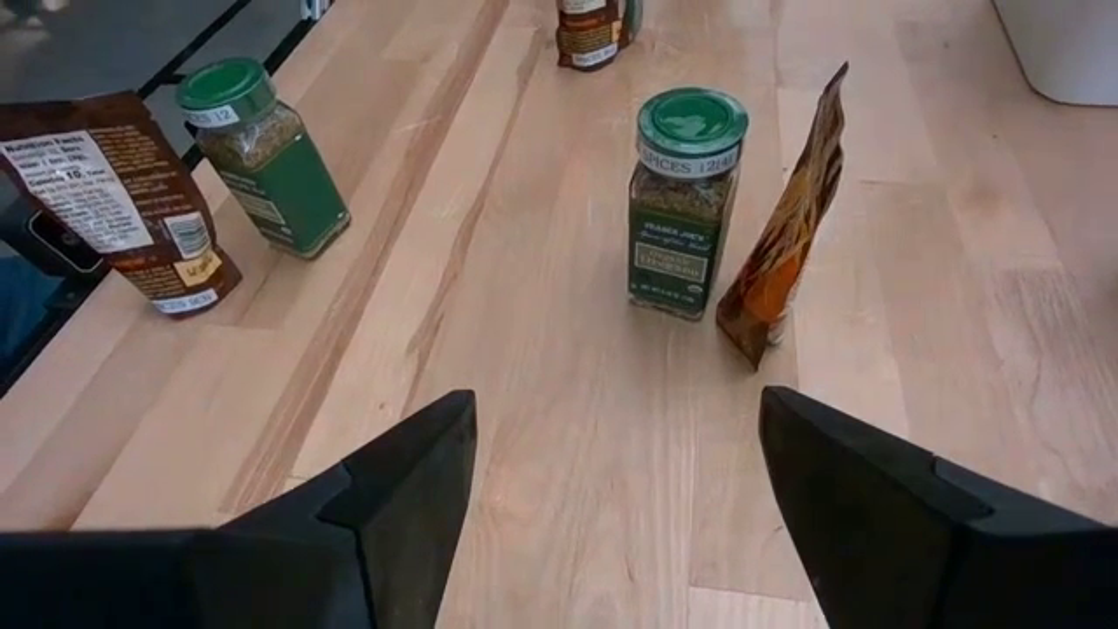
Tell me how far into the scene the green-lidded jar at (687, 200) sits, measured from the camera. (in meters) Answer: About 0.234 m
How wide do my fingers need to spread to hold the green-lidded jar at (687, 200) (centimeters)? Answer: About 4.3 cm
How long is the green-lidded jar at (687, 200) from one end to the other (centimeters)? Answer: About 10.8 cm
